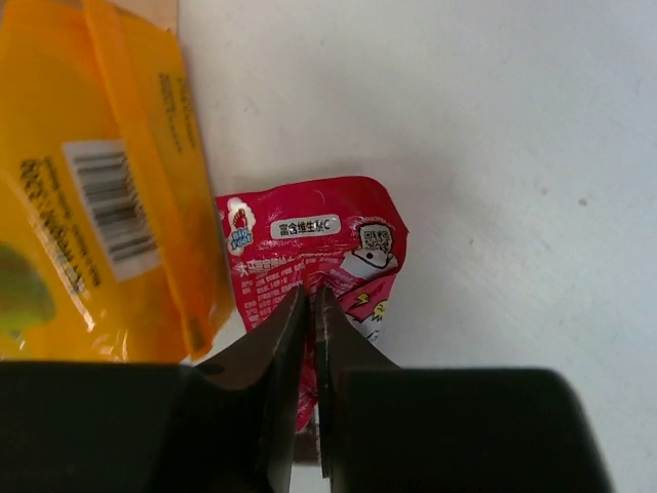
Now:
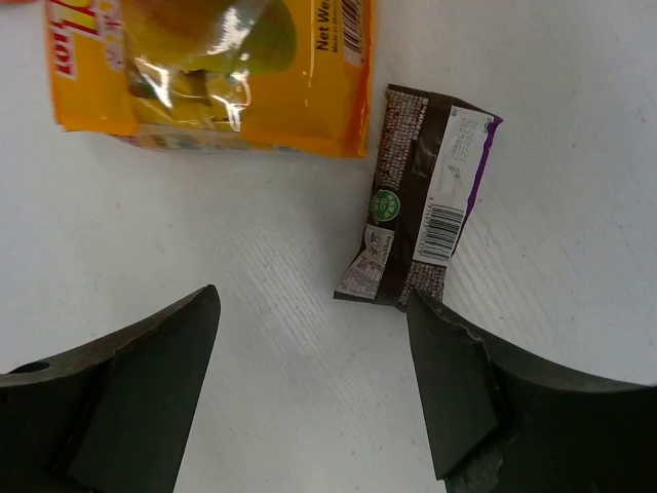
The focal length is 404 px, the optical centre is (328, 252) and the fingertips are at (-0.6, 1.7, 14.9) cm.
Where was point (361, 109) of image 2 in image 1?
[173, 310]
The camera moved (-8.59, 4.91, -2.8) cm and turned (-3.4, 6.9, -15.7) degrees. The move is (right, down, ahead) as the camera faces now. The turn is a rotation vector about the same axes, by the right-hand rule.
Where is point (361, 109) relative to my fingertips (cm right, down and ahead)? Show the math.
In image 1: (173, 310)
Lens distortion: small
With the camera's turn undone = (173, 310) rotated by (3.4, -6.9, 15.7) degrees = (108, 235)
Parallax in x = 108 - 361 = -253 px
Pixels from centre = 108 - 328 = -220 px
Depth = (focal length × move right - pixels from centre × move ahead) / parallax = (404 × (-8.59) - (-220) × (-2.8)) / (-253) = (-3470.36 - 616) / (-253) = -4086.36 / (-253) = 16.2 cm
Right of the camera = (x - centre x) × depth / focal length = (361 - 328) × 16.2 / 404 = 1.3 cm
Down from the camera = (y - centre y) × depth / focal length = (109 - 252) × 16.2 / 404 = -5.7 cm
Offset = (right, down, depth) - fingertips = (1.3, -5.7, 16.2) - (-0.6, 1.7, 14.9) = (1.9, -7.4, 1.3) cm
Between the fingers? no
